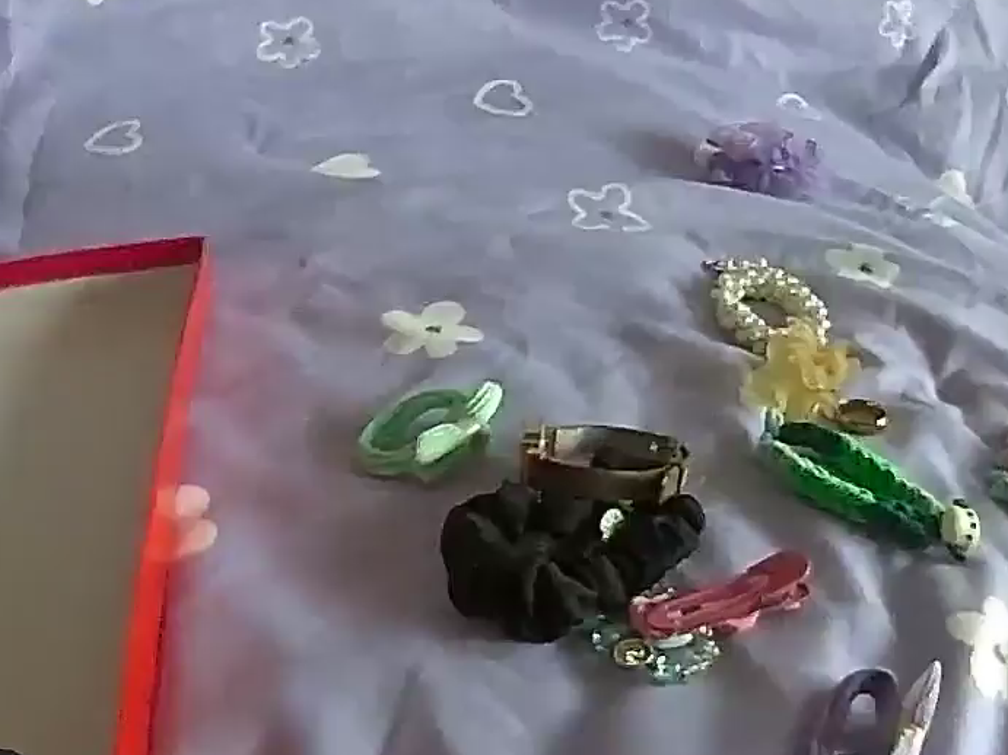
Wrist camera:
Q1. A person facing toward the camera: which side of the pink clip seen at (778, 579) is the black scrunchie seen at (536, 566) on for them, right or left?
A1. right

Q2. When the black scrunchie seen at (536, 566) and the pink clip seen at (778, 579) are slid together sideways, which edge of the black scrunchie seen at (536, 566) makes contact, right or left?
A2. right

